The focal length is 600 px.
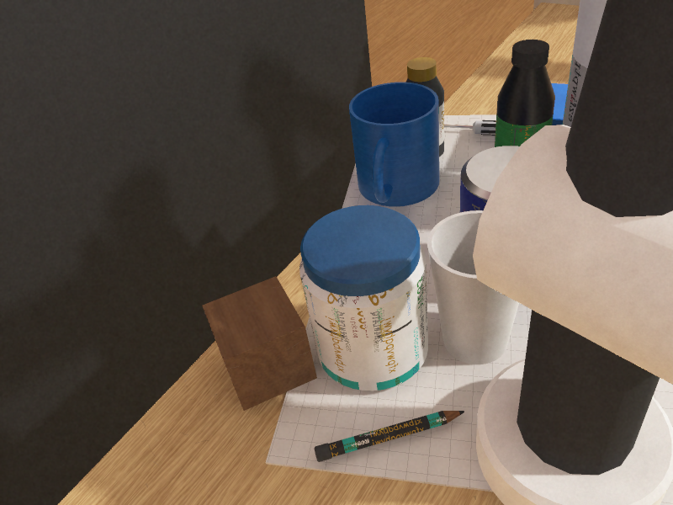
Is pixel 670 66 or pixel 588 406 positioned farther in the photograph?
pixel 588 406

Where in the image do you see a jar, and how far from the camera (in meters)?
[366,295], 0.384 meters

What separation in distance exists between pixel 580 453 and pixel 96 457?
0.808m

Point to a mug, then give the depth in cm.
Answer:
(396, 142), 56.4 cm

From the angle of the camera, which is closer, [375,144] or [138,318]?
[375,144]

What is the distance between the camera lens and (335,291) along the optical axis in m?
0.385

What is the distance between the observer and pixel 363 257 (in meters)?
0.389

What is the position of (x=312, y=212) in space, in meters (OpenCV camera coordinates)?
(-0.050, -0.083, 1.246)

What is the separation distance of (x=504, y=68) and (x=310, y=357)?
1.822 feet

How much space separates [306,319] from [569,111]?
28.1cm

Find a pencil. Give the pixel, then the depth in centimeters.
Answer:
(384, 434), 41.0 centimeters

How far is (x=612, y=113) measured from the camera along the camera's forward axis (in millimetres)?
228

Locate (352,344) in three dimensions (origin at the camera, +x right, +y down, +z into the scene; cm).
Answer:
(1.1, 6.3, 41.0)

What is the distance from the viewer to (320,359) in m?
0.462

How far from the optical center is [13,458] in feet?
2.620

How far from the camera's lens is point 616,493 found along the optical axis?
1.102 feet

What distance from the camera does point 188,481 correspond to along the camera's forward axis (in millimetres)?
414

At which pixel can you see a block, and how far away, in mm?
(261, 342), 418 mm

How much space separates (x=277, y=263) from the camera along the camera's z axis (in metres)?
1.190

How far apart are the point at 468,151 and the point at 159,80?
17.16 inches

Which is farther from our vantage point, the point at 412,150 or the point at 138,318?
the point at 138,318
